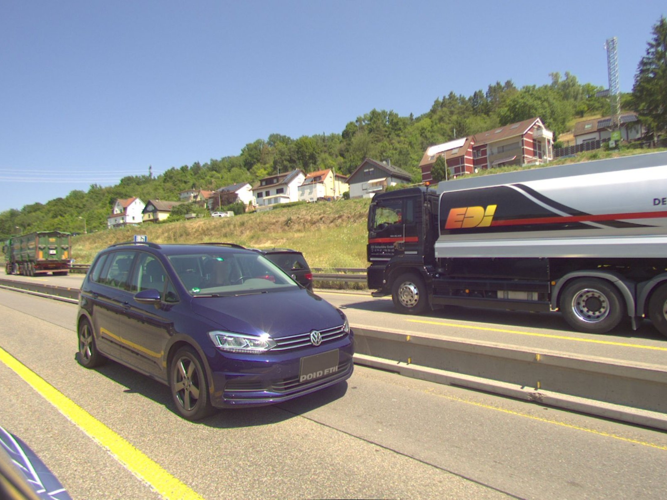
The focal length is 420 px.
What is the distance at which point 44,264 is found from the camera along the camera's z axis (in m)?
35.7

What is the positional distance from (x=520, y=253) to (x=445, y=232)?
176cm

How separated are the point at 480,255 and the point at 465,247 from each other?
16.9 inches

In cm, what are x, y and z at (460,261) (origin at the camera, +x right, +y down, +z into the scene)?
(297, 26, 961)

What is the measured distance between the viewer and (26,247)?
38.5 meters

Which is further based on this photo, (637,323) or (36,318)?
(36,318)

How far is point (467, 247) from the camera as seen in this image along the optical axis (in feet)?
28.9

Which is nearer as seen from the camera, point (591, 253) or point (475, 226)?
point (591, 253)

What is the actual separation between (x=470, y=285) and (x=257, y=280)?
4.98 metres

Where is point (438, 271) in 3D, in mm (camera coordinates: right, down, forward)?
(2558, 512, 10015)

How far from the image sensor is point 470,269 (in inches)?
347

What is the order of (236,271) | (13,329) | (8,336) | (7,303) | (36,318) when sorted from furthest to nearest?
(7,303), (36,318), (13,329), (8,336), (236,271)

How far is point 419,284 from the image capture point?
9.64 m

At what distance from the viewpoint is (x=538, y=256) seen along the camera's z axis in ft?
25.6

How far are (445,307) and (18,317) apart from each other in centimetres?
1066

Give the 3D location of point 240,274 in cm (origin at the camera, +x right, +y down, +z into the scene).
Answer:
(-130, 34, 591)

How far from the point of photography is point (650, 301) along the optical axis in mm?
6741

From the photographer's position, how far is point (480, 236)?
28.3 ft

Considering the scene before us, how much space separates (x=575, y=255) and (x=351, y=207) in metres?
55.1

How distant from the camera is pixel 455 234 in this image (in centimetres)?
897

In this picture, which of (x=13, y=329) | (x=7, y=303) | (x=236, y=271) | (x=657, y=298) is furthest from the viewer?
(x=7, y=303)

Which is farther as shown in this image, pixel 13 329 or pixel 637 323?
pixel 13 329

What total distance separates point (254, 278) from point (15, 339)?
535 centimetres
